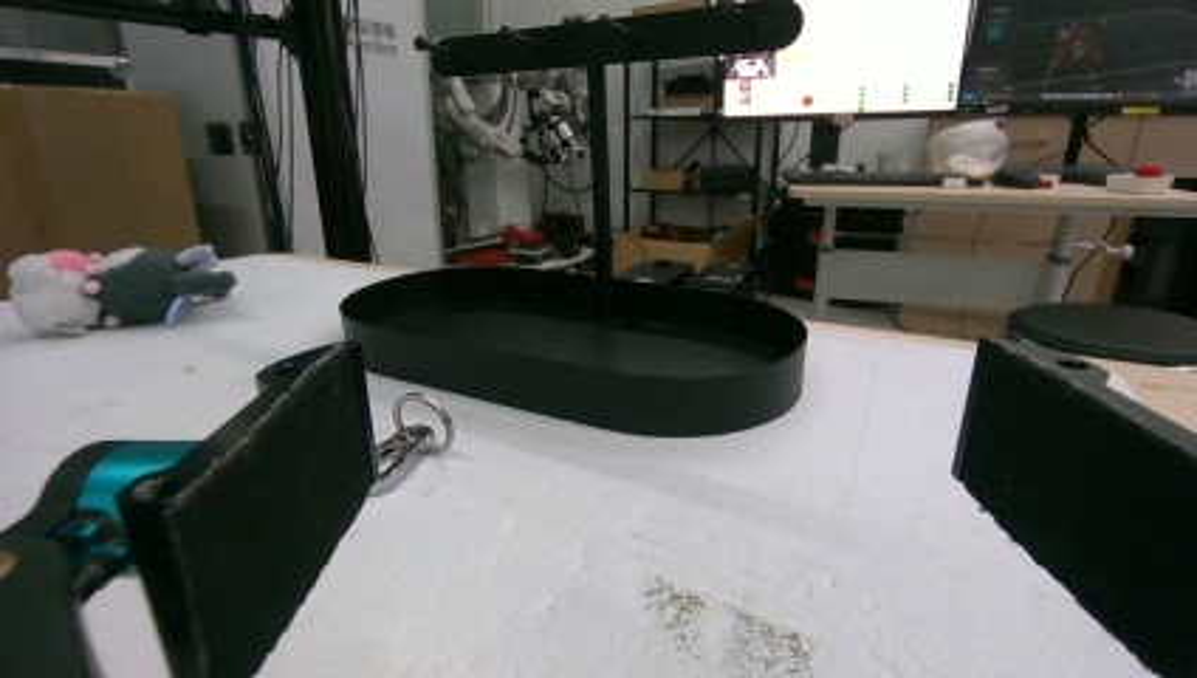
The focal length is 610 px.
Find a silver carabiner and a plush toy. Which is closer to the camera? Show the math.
Silver carabiner: at (410, 444), depth ≈ 26.5 cm
Plush toy: at (77, 292), depth ≈ 42.1 cm
Comparison: 26.5 < 42.1
Closer: silver carabiner
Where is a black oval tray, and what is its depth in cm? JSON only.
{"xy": [625, 357], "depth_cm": 38.3}
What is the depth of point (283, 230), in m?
1.885
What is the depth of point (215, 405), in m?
0.320
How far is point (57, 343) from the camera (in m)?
0.414
